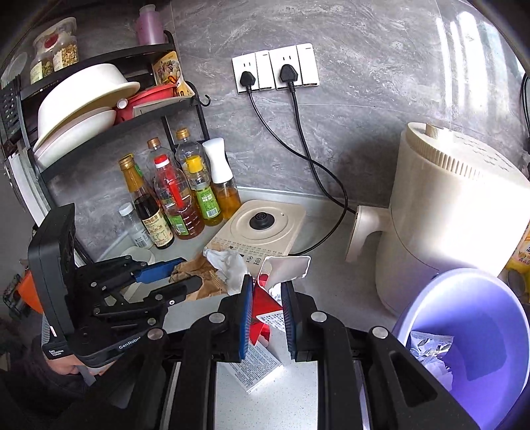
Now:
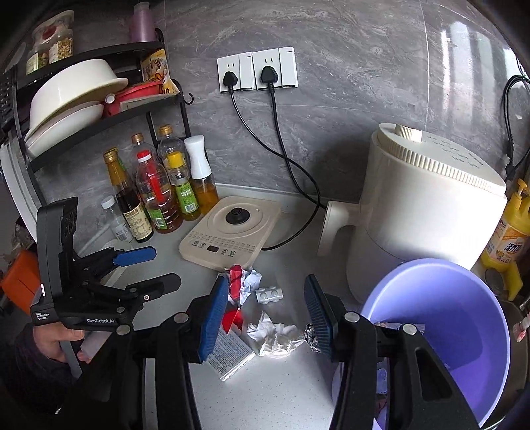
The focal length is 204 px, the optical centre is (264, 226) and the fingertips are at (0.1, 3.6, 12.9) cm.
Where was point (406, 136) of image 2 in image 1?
[436, 137]
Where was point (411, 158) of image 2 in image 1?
[444, 161]
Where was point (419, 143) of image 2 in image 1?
[451, 145]
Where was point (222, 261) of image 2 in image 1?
[247, 269]
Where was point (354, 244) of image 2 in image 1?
[383, 251]
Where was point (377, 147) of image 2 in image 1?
[409, 149]
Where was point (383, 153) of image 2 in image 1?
[415, 156]
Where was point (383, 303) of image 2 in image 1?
[421, 316]
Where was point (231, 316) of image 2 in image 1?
[258, 328]
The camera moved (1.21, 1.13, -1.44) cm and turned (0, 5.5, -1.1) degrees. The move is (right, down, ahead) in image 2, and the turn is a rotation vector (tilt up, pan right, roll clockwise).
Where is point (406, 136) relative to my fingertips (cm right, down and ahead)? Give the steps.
Match in image 1: (436, 137)
Lens distortion: too large to triangulate
Estimated depth: about 18.0 cm
Right of the camera: about 16.7 cm
Down from the camera: about -10.7 cm
Offset = (right, down, depth) - fingertips = (16.7, -10.7, 18.0) - (0.1, 3.6, 12.9) = (16.6, -14.3, 5.1) cm
Between the fingers? no
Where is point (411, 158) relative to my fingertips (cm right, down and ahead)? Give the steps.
Match in image 1: (444, 161)
Lens distortion: too large to triangulate
Estimated depth: about 14.7 cm
Right of the camera: about 13.8 cm
Down from the camera: about -6.5 cm
Offset = (right, down, depth) - fingertips = (13.8, -6.5, 14.7) - (0.1, 3.6, 12.9) = (13.7, -10.1, 1.8) cm
Between the fingers? no
